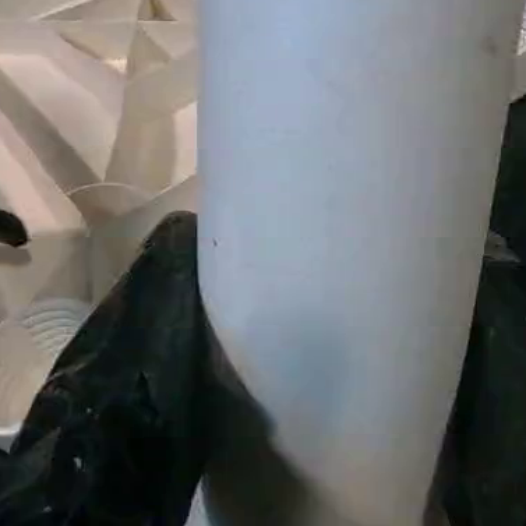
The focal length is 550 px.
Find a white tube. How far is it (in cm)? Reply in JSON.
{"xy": [359, 32], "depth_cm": 5.7}
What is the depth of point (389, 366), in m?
0.071
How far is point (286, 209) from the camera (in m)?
0.065
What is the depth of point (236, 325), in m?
0.073
